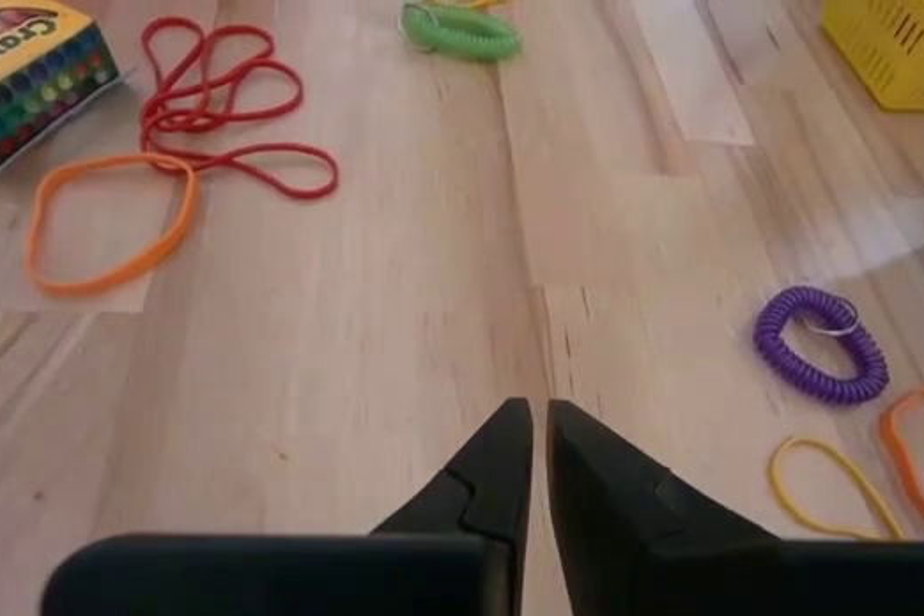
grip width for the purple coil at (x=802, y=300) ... 5.2 centimeters.
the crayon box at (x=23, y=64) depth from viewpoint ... 20.5 centimeters.
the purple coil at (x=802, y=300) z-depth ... 23.7 centimeters.
